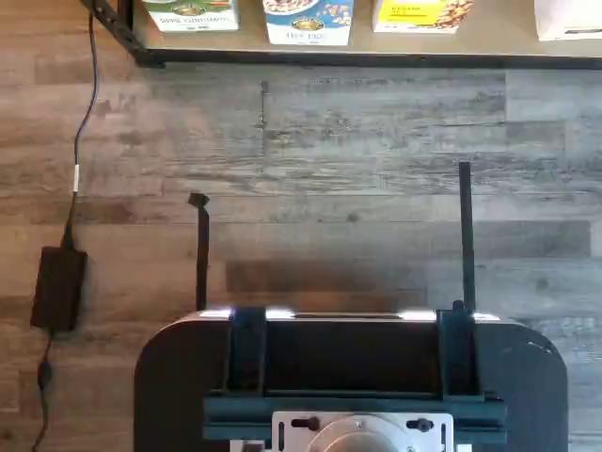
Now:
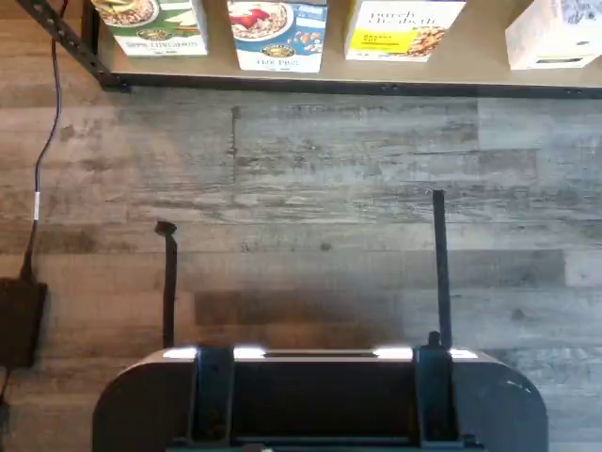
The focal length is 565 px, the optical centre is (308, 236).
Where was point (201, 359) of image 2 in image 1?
[236, 317]
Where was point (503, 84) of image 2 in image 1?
[531, 55]
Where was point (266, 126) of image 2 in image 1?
[295, 100]
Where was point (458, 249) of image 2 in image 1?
[484, 219]
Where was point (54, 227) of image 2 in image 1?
[92, 198]
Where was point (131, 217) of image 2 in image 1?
[165, 189]
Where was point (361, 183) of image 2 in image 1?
[388, 155]
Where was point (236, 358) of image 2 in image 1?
[268, 318]
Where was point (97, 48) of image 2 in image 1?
[132, 24]
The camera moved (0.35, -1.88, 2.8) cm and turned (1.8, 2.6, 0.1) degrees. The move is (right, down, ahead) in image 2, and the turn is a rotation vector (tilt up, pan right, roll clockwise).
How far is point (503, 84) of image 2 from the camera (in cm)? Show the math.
In image 1: (531, 55)
Lens distortion: small
Without the rotation = (531, 55) rotated by (-1.8, -2.6, -0.1) degrees = (500, 77)
Parallax in y = 77 - 84 = -7 px, too small to triangulate
Estimated depth ≈ 92.0 cm
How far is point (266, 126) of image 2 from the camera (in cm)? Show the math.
In image 1: (295, 100)
Lens distortion: small
Without the rotation = (295, 100) rotated by (-1.8, -2.6, -0.1) degrees = (269, 118)
Parallax in y = 118 - 126 = -8 px, too small to triangulate
Estimated depth ≈ 97.6 cm
